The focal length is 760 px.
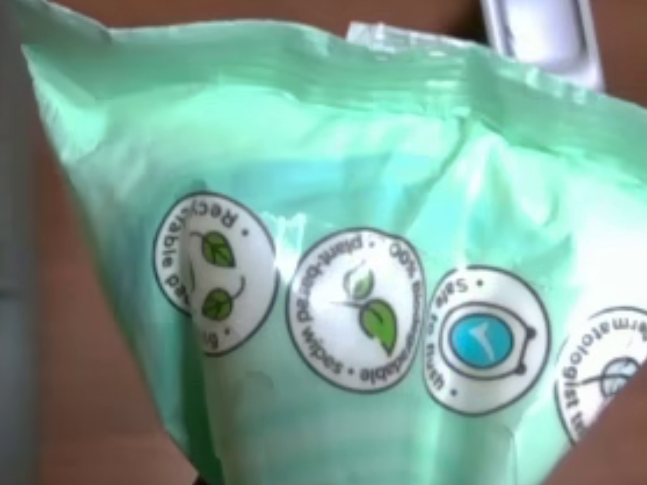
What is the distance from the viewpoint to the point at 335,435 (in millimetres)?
65

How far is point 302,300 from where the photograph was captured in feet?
0.225

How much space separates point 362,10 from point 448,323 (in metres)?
0.616

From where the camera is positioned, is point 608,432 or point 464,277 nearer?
point 464,277

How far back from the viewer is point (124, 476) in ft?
1.619

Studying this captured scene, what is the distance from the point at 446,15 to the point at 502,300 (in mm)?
634

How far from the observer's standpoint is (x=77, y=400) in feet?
1.653

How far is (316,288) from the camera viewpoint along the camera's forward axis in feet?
0.226

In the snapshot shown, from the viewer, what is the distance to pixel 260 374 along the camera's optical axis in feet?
0.222

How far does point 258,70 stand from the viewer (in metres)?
0.085

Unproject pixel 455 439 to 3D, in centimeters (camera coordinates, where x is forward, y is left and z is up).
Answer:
(6.7, -1.2, -1.8)

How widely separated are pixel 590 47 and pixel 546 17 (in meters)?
0.045

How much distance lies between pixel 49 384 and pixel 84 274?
0.078 m

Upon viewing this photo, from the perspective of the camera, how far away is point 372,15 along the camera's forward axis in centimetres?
64.9

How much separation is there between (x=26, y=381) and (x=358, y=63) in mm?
201

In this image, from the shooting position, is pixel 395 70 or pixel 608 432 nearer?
pixel 395 70

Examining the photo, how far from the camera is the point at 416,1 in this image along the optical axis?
2.172 ft

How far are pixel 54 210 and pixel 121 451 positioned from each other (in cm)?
17.7

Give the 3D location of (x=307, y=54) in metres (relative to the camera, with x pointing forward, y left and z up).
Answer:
(0.085, 0.002, 0.021)

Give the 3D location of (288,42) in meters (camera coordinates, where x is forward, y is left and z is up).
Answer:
(0.085, 0.004, 0.023)
